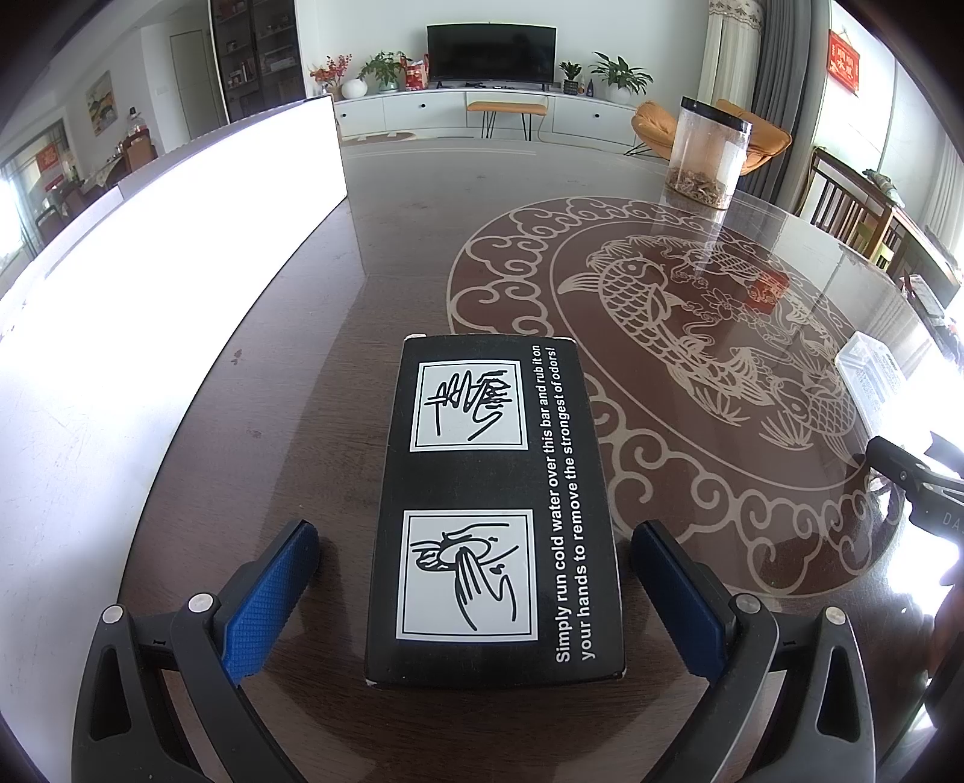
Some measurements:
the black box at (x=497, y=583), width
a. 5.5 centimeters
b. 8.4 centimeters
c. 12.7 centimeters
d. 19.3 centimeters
a.
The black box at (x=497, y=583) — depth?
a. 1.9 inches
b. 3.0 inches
b.
